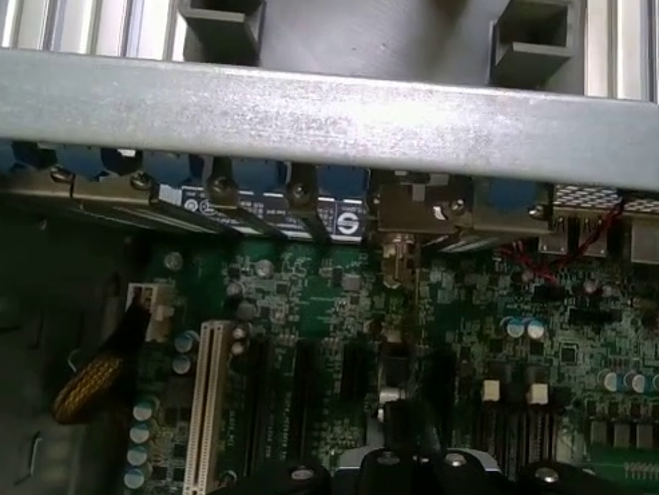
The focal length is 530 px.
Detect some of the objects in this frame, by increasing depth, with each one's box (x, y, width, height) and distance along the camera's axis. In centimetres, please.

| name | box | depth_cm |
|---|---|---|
| metal expansion slot bracket | [286, 163, 44, 80] | 13.3 |
| metal expansion slot bracket | [206, 158, 79, 81] | 13.4 |
| black yellow braided cable | [51, 302, 100, 122] | 16.7 |
| red wire | [500, 199, 127, 85] | 23.0 |

